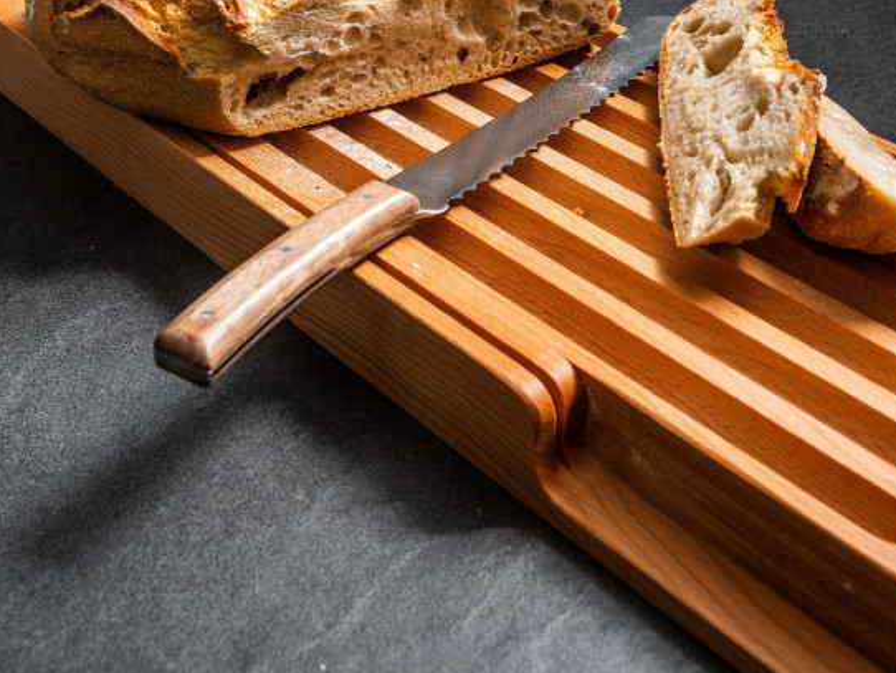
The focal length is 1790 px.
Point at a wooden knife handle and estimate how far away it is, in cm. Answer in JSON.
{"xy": [281, 280], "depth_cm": 61.0}
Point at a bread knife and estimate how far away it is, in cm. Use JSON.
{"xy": [384, 210], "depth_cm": 65.5}
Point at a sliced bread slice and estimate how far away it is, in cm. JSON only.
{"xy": [733, 119], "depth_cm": 69.6}
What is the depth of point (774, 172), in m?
0.662
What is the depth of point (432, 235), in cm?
68.5
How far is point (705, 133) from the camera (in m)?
0.702
